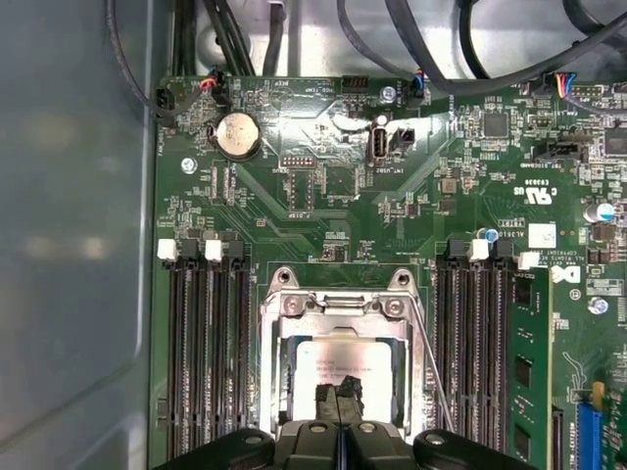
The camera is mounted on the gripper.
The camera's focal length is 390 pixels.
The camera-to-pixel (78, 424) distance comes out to 5.3 inches.
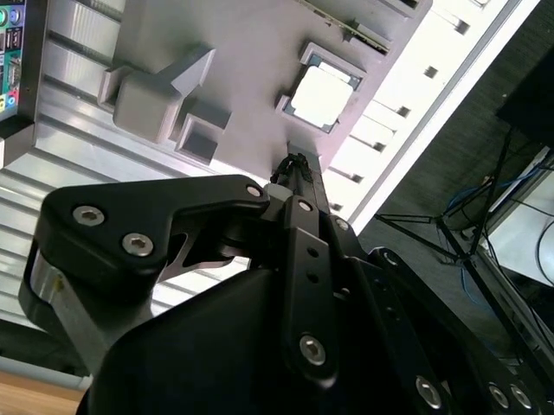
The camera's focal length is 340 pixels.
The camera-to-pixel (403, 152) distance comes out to 13.5 inches.
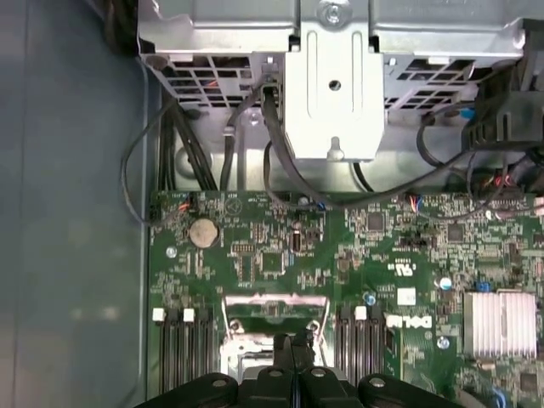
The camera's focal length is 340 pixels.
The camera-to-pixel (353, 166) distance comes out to 10.3 inches.
